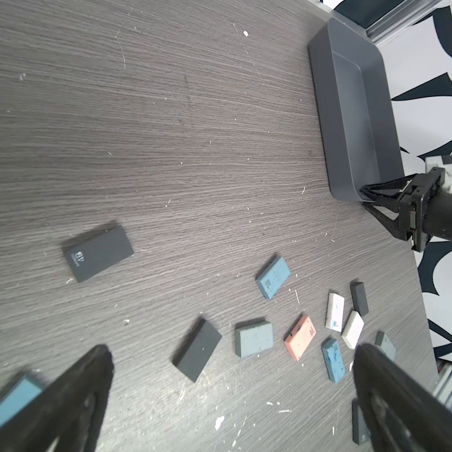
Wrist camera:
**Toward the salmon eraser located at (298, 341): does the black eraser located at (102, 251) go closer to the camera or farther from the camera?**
Farther.

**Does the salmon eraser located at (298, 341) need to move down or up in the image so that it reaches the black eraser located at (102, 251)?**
Up.

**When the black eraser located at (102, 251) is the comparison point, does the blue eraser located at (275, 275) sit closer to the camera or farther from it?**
Farther.

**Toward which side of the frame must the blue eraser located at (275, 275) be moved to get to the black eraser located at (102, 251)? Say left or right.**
Left.

